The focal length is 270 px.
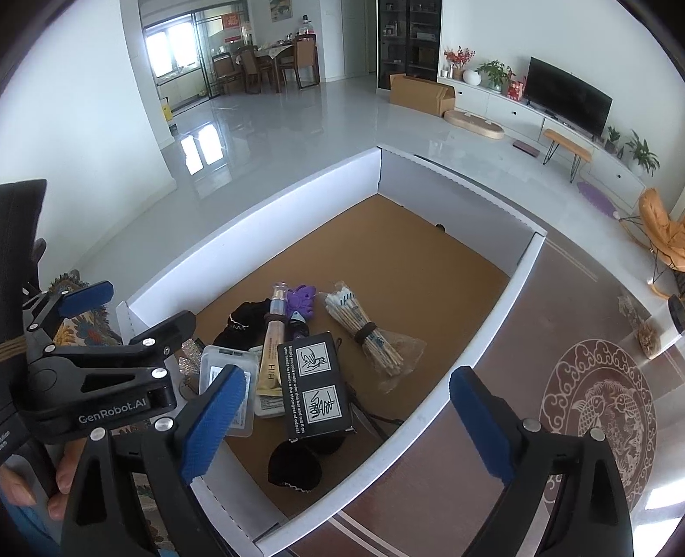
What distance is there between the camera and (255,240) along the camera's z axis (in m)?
0.368

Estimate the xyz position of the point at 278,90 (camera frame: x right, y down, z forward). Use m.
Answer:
(-0.954, -2.807, 3.190)

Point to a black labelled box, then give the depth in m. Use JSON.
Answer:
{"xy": [315, 382], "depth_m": 0.227}

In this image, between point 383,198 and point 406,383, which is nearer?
point 406,383

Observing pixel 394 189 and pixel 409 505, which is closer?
pixel 409 505

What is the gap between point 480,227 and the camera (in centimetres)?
37.4

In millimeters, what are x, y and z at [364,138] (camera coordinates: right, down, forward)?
(167, -1111, 1907)

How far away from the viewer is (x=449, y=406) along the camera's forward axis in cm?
26.3

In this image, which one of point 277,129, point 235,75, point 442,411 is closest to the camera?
point 442,411

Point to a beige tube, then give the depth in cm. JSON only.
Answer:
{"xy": [274, 347], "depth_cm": 27.6}

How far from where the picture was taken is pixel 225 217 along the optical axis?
1419 millimetres

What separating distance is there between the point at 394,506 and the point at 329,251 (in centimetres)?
36.0

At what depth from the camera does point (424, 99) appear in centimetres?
214.7

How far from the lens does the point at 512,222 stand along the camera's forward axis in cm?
32.2

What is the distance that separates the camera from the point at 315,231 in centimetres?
44.4

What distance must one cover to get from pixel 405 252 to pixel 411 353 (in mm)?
166

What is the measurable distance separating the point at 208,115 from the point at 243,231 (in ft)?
12.646

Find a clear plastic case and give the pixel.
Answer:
[216, 360]

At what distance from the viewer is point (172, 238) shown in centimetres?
135.9

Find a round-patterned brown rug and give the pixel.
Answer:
(601, 421)

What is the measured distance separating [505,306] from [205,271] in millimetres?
364

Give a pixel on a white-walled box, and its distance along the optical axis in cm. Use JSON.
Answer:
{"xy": [254, 213], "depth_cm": 34.0}
